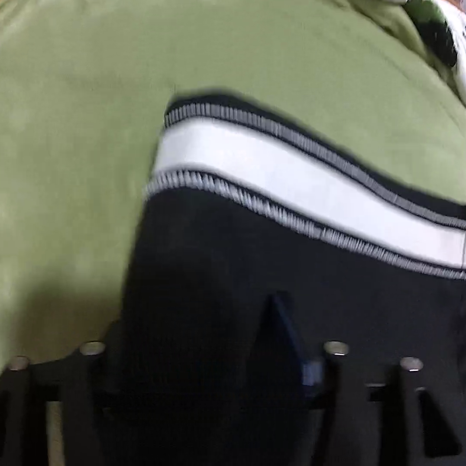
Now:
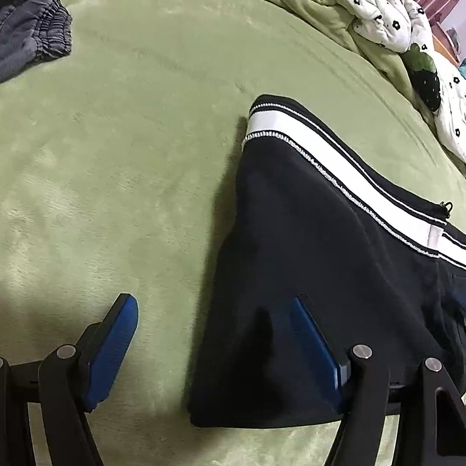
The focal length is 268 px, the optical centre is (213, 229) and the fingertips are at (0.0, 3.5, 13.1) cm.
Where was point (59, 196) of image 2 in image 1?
out of view
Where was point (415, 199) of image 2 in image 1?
[443, 204]
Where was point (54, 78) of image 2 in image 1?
out of view
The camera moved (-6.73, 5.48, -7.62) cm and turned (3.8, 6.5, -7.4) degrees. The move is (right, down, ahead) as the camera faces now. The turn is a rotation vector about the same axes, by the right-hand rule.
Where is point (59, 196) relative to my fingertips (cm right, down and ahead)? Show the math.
Same point in image 1: out of view, so can't triangulate
Depth ≈ 14.9 cm
Right of the camera ≈ -9.8 cm
Down from the camera ≈ -2.1 cm
From the fingertips = (right, down, depth) - fingertips = (-9.8, -2.1, 14.9) - (0.0, 3.5, 13.1) = (-9.8, -5.6, 1.8) cm
Between the fingers? no
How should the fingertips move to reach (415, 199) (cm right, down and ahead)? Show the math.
Same point in image 1: (443, 204)
Lens distortion: too large to triangulate
Depth ≈ 24.2 cm
Right of the camera ≈ 23.2 cm
Down from the camera ≈ -3.5 cm
From the fingertips = (right, down, depth) - fingertips = (23.2, -3.5, 24.2) - (0.0, 3.5, 13.1) = (23.2, -7.0, 11.1) cm
Between the fingers? no
